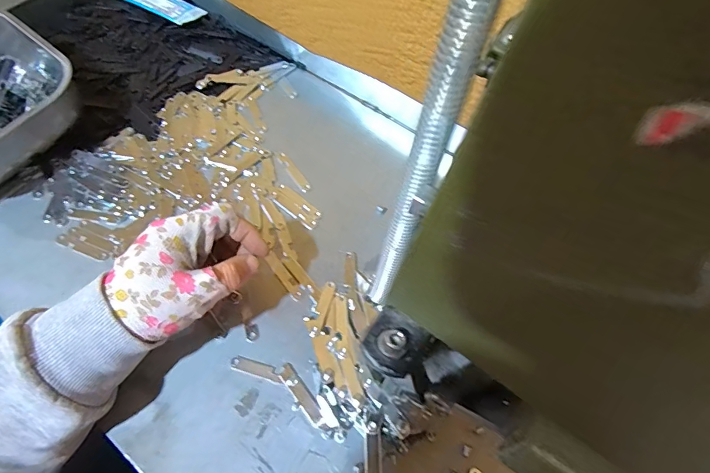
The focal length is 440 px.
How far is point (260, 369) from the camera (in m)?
0.34
